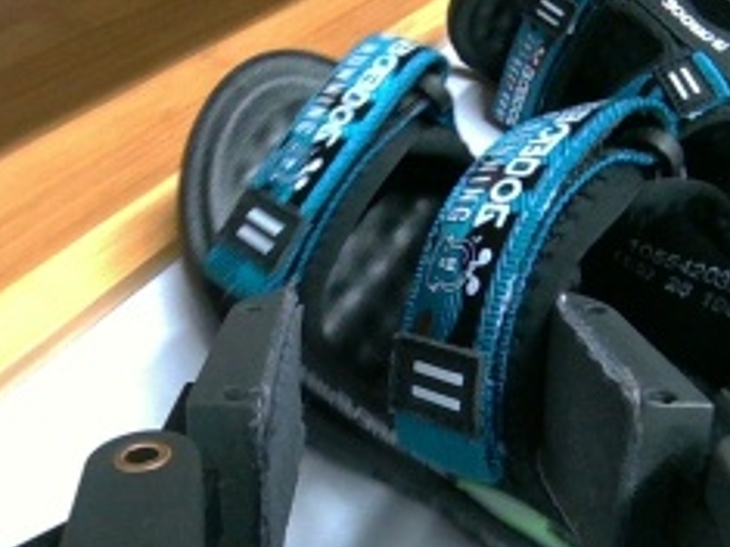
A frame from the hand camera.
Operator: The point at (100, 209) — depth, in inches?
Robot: 8.2 inches
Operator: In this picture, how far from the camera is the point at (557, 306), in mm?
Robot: 99 millimetres
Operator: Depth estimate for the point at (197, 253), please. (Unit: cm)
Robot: 18.0 centimetres
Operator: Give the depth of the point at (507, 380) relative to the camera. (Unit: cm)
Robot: 10.1 centimetres
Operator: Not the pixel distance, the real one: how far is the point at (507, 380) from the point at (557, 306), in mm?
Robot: 13 millimetres
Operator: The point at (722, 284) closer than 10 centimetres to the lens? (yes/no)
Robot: no
